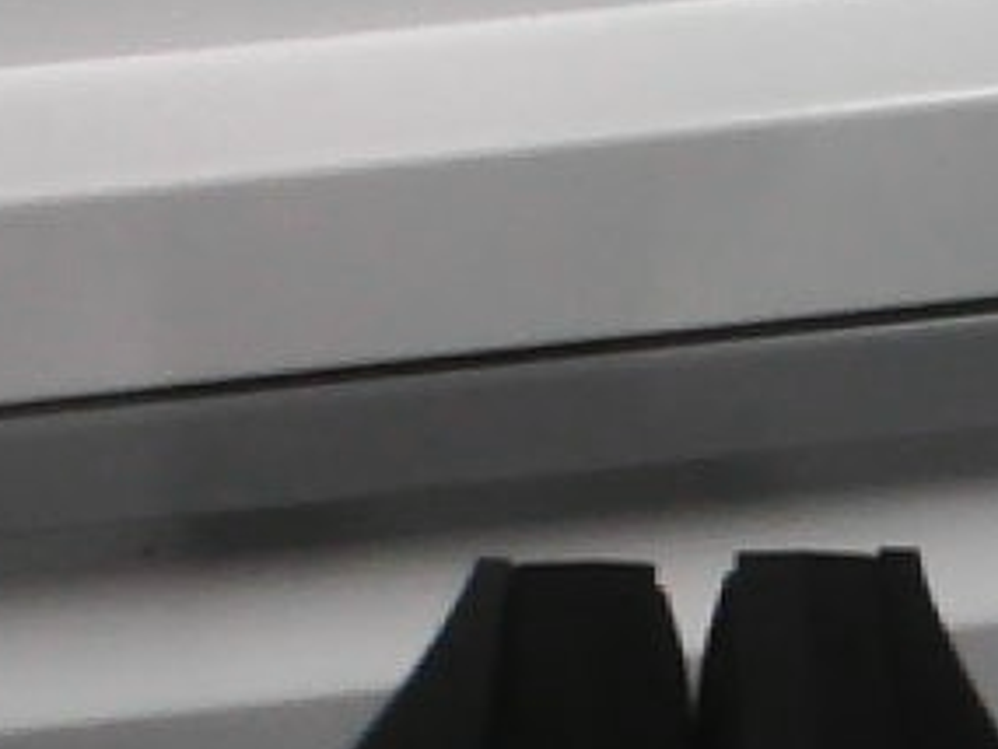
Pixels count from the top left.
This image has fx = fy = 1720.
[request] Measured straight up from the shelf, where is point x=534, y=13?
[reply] Its height is 0.0 centimetres.
